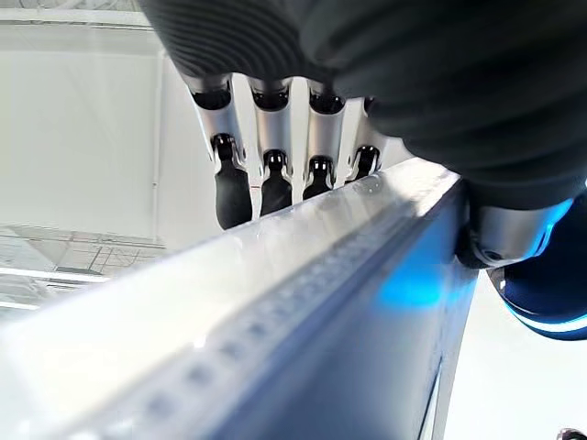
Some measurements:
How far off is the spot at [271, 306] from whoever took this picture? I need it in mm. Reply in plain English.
Approximately 78 millimeters.
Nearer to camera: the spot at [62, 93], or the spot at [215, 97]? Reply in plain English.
The spot at [215, 97], by the look of it.
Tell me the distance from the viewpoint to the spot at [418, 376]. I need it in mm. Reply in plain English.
Roughly 95 millimeters.
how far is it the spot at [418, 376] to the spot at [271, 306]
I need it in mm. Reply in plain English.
It's about 57 millimeters.
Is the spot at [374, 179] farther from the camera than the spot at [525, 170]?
Yes.
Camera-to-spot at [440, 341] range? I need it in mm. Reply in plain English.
It's roughly 107 millimeters from the lens.
